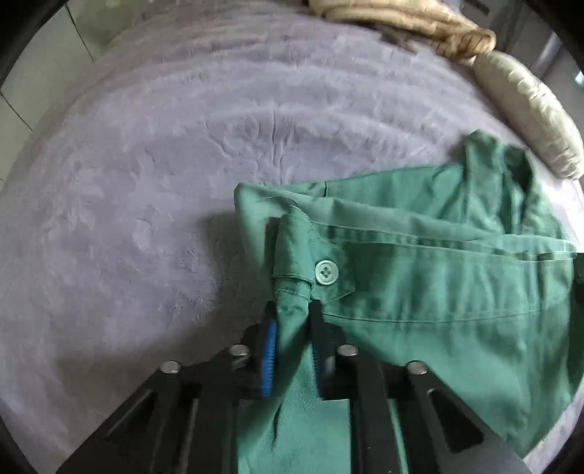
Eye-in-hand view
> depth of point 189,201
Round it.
Approximately 16 cm
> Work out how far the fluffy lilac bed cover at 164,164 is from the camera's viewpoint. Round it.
Approximately 17 cm
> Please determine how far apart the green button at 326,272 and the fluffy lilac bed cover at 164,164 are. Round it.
Approximately 17 cm
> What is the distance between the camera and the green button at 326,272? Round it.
Approximately 12 cm
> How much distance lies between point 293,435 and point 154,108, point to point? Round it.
Approximately 33 cm
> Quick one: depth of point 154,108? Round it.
Approximately 19 cm
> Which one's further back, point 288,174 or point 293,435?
Point 288,174
